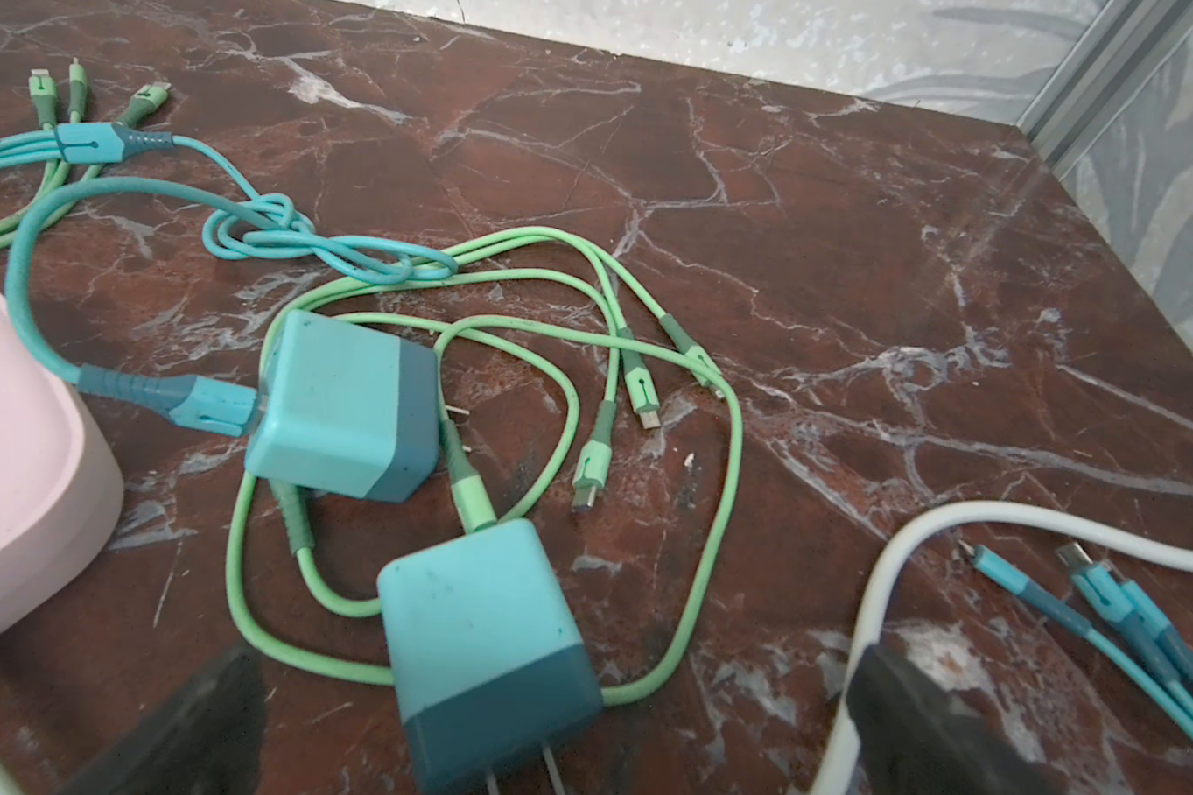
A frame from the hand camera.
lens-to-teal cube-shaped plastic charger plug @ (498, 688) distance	12.4 centimetres
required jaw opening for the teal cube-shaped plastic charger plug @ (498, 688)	4.0 centimetres
